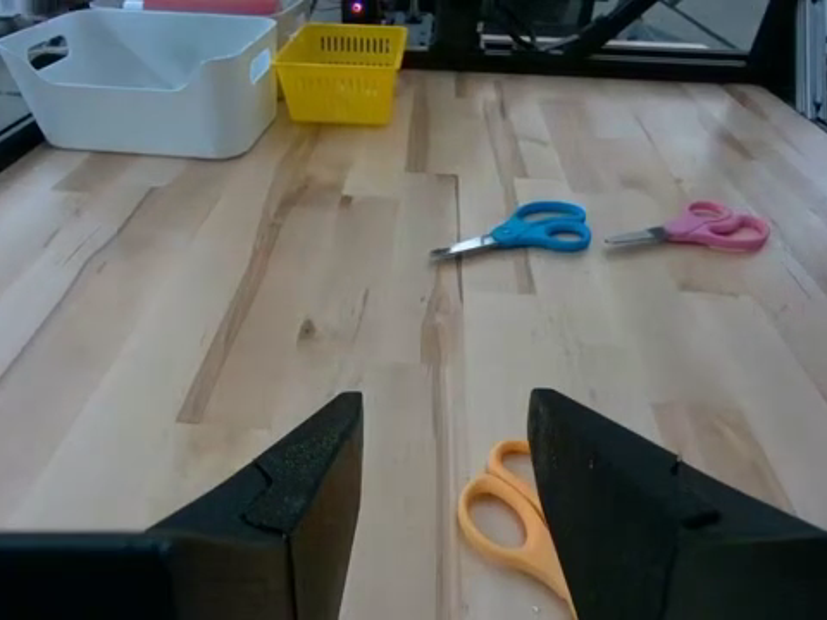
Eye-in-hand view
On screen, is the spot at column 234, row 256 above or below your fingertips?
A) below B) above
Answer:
B
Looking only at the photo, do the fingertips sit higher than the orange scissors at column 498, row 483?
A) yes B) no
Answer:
A
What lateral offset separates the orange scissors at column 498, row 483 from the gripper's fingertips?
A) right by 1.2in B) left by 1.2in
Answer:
A
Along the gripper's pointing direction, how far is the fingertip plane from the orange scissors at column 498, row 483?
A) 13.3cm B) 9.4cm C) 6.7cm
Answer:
B
